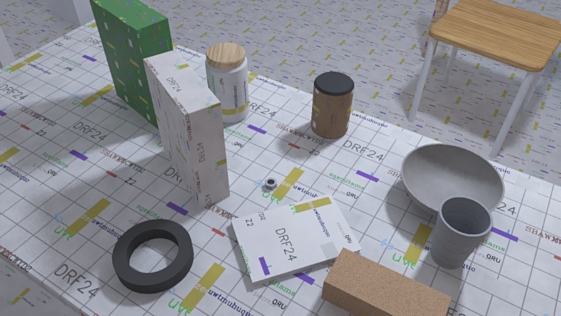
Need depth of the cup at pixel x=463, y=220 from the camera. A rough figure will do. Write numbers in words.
Sixty-eight centimetres.
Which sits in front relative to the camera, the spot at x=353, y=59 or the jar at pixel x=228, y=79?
The jar at pixel x=228, y=79.
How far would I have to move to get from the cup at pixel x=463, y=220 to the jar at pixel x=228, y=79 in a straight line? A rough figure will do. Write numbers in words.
Forty-six centimetres.
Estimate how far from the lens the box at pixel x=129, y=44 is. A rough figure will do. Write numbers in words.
Eighty centimetres.
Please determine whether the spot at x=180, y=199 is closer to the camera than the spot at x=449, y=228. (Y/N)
N.
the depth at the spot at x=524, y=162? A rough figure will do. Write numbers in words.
One hundred ninety-four centimetres.
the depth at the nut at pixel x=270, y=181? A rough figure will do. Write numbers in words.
Eighty centimetres.
